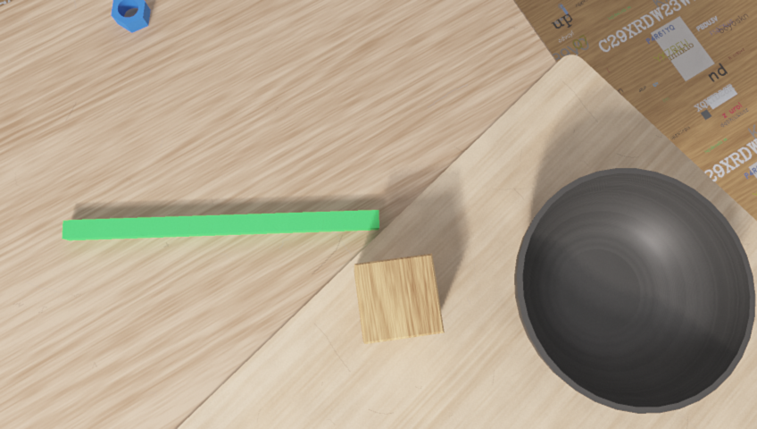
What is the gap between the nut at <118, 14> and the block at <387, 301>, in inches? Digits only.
7.9
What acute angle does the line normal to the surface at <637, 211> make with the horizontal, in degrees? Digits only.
39
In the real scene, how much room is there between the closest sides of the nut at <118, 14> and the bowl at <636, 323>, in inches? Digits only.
10.3
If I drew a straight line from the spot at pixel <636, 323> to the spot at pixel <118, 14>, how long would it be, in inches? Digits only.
14.2
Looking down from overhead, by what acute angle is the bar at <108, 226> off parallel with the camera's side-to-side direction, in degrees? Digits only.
2
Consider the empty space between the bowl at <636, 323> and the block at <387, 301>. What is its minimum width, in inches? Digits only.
1.5
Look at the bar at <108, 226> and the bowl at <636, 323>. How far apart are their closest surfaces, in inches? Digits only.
3.2
